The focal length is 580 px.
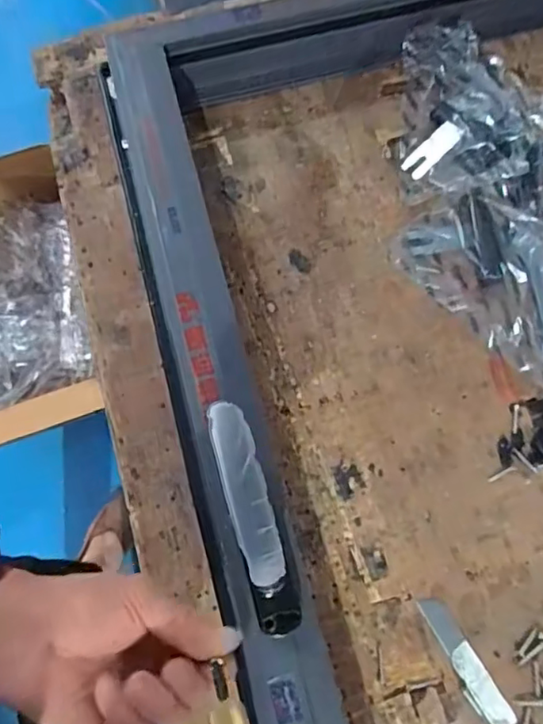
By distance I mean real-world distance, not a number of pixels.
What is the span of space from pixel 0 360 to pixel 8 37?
1.269 m

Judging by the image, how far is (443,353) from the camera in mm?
504

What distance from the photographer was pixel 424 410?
0.493 metres

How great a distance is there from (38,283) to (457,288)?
3.136ft

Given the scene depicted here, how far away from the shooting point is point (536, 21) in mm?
584

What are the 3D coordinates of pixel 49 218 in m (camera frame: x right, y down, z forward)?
(-0.462, -0.300, 1.209)

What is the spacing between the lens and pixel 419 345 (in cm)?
50.8

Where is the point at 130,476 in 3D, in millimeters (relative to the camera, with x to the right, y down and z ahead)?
(-117, 95, 484)

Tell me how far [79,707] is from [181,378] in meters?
0.223

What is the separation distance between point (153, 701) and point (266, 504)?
0.385ft

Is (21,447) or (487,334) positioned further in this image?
(21,447)

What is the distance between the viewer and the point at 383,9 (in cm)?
53.9

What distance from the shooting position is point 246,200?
1.810 feet

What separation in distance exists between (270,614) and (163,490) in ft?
0.483

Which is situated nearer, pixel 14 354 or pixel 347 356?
pixel 347 356

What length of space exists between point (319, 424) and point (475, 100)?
316mm

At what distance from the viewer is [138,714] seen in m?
0.304

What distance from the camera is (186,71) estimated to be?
554 millimetres

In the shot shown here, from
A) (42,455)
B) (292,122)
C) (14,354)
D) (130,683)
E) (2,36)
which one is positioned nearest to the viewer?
(130,683)

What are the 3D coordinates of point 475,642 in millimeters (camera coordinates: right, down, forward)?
(156, 215, 444)

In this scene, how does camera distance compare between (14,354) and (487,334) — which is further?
(14,354)

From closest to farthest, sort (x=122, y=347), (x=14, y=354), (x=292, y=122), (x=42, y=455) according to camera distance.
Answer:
(x=122, y=347) → (x=292, y=122) → (x=42, y=455) → (x=14, y=354)

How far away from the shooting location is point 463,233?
1.711 ft
